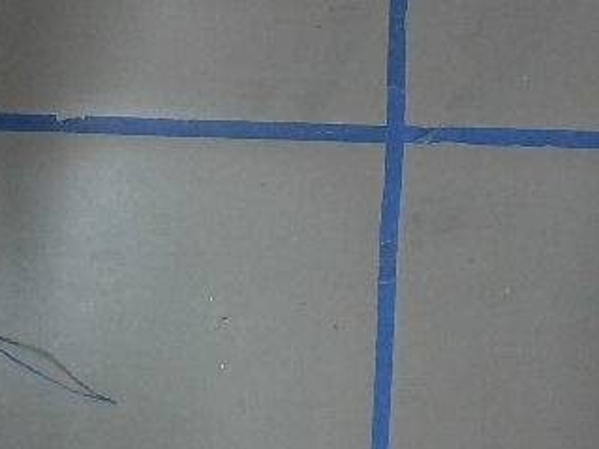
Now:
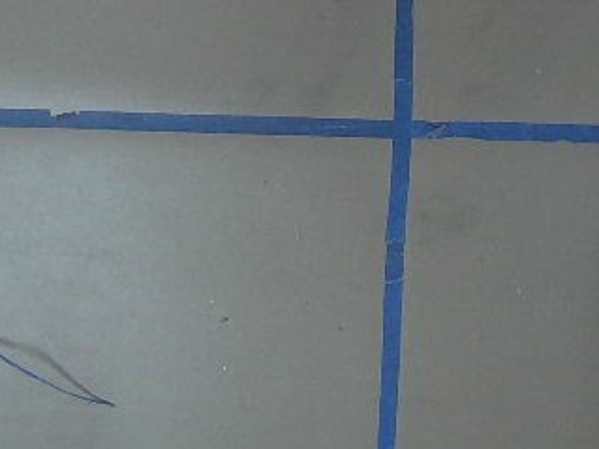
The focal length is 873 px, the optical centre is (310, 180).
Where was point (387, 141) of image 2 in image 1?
[381, 146]
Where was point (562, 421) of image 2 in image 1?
[550, 419]
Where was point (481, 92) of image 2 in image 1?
[471, 99]
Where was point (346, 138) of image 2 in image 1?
[341, 142]
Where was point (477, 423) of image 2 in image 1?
[468, 421]
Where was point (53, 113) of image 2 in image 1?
[59, 118]
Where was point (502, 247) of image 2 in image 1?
[491, 248]
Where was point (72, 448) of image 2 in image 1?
[73, 445]
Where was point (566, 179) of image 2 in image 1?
[552, 183]
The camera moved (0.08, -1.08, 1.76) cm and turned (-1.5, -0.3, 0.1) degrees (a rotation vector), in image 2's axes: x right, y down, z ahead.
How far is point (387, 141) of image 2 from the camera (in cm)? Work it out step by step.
Match in image 1: (381, 146)
Lens distortion: small
Without the rotation = (381, 146) rotated by (1.5, 0.3, -0.1) degrees = (386, 123)
Parallax in y = 123 - 141 = -18 px
Pixels from centre = 123 - 180 = -57 px
Depth = (focal length * move down - pixels from centre * move ahead) / parallax = (873 * (-1.08) - (-57) * 1.76) / (-18) = (-942.84 - (-100.32)) / (-18) = -842.52 / (-18) = 46.8 cm
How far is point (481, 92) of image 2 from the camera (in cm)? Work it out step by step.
Match in image 1: (471, 99)
Lens distortion: small
Without the rotation = (471, 99) rotated by (1.5, 0.3, -0.1) degrees = (476, 76)
Parallax in y = 76 - 92 = -16 px
Pixels from centre = 76 - 180 = -104 px
Depth = (focal length * move down - pixels from centre * move ahead) / parallax = (873 * (-1.08) - (-104) * 1.76) / (-16) = (-942.84 - (-183.04)) / (-16) = -759.8 / (-16) = 47.5 cm
